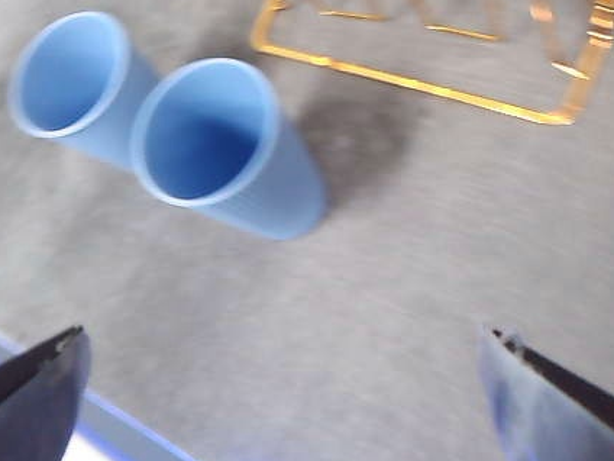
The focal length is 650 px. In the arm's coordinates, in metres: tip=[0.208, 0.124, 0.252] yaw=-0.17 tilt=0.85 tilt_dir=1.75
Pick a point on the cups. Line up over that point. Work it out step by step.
Cups: pixel (67, 77)
Going straight down, the gripper lands at: (463, 445)
Gap right in the image ≈ -0.224 m
Gap up in the image ≈ 0.227 m
Image right, in the arm's axes = (cos(yaw), sin(yaw)) = (cos(-0.17), sin(-0.17)) = (0.986, -0.169)
Image up, in the arm's axes = (-sin(yaw), cos(yaw)) = (0.169, 0.986)
Move = gap right × image right + gap up × image up = -0.224 × (0.986, -0.169) + 0.227 × (0.169, 0.986) = (-0.183, 0.262) m
Target = tip + move = (0.208, 0.124) + (-0.183, 0.262) = (0.025, 0.386) m
Distance to move = √((-0.183)² + 0.262²) = 0.320 m
Lined up to begin with (within 0.02 m)? 0.320 ≥ 0.02, so no
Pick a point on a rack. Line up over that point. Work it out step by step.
Rack: pixel (430, 89)
Going straight down, the gripper lands at: (463, 445)
Gap right in the image ≈ 0.001 m
Gap up in the image ≈ 0.210 m
Image right, in the arm's axes = (cos(yaw), sin(yaw)) = (cos(-0.17), sin(-0.17)) = (0.986, -0.169)
Image up, in the arm's axes = (-sin(yaw), cos(yaw)) = (0.169, 0.986)
Move = gap right × image right + gap up × image up = 0.001 × (0.986, -0.169) + 0.210 × (0.169, 0.986) = (0.036, 0.207) m
Target = tip + move = (0.208, 0.124) + (0.036, 0.207) = (0.244, 0.331) m
Distance to move = √(0.036² + 0.207²) = 0.210 m
Lined up to begin with (within 0.02 m)? 0.210 ≥ 0.02, so no
